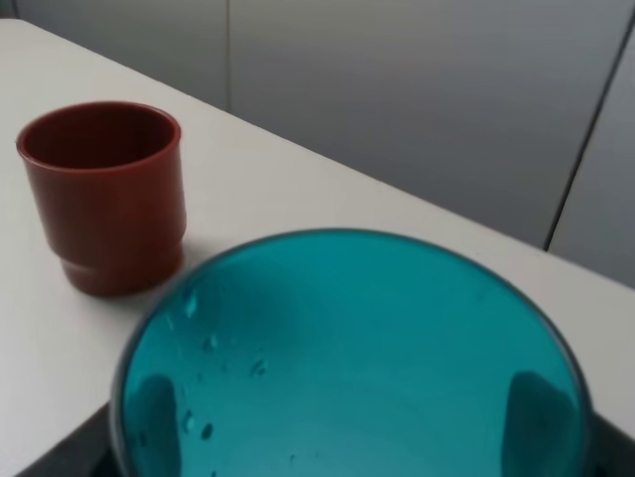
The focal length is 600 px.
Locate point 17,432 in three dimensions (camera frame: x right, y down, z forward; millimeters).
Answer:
(-133, 85, 269)

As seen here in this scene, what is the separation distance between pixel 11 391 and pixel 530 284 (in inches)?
11.37

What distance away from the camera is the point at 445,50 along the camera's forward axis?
520 mm

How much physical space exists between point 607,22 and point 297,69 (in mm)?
300

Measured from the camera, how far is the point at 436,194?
0.60 m

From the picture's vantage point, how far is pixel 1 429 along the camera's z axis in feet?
0.89

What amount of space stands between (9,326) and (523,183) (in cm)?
41.4

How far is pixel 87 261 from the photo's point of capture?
32.2cm

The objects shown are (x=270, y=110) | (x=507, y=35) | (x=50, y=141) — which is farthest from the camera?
(x=270, y=110)

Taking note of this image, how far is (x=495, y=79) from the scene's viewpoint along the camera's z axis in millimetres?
507

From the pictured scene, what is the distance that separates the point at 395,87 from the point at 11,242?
0.35 meters

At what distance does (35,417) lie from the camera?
0.28 metres

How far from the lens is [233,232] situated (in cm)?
39.3

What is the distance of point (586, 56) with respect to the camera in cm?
46.1

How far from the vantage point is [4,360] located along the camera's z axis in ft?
0.98

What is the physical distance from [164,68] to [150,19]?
0.06 metres

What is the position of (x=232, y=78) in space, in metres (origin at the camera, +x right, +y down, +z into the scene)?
(-0.100, -0.185, 0.693)

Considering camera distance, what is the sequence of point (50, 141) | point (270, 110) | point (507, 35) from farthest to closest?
1. point (270, 110)
2. point (507, 35)
3. point (50, 141)

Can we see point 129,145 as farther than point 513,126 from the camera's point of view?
No

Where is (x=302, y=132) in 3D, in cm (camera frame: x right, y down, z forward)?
(-2.0, -11.9, 66.8)

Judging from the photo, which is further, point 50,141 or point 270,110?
point 270,110

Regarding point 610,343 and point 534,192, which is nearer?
point 610,343

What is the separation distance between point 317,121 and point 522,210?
233 mm
